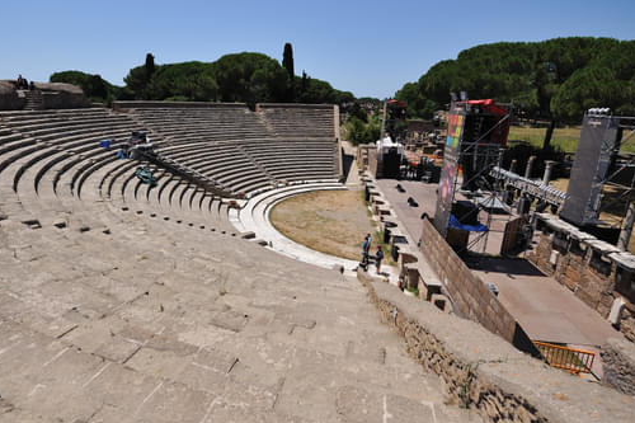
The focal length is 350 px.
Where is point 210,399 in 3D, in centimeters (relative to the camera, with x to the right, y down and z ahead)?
(-103, 177, 335)

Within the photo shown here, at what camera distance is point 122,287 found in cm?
555

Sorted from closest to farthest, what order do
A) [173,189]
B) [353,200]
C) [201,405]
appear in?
[201,405] → [173,189] → [353,200]

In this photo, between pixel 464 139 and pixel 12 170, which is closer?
pixel 12 170

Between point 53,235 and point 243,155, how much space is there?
19073 mm

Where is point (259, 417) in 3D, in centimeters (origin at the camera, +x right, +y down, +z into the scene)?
(-55, 189, 334)

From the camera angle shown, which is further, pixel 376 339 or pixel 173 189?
pixel 173 189

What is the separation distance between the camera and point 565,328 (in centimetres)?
1052

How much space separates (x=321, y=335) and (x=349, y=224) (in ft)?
43.2

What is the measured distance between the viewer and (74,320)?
4.18 meters

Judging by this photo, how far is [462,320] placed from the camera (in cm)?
548

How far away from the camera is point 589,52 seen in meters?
30.1

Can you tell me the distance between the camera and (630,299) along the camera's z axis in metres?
10.4

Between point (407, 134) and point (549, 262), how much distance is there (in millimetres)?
34001

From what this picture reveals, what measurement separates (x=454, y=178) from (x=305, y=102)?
41.7 m

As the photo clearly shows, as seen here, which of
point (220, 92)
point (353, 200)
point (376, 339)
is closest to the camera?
point (376, 339)

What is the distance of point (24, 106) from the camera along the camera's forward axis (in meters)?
17.6

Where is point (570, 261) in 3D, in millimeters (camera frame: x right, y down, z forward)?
(7949, 1525, 12335)

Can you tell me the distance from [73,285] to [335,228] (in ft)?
44.6

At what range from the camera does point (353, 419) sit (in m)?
3.61

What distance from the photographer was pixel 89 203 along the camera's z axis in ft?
35.7

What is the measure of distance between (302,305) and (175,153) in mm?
18543

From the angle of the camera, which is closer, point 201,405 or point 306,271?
point 201,405
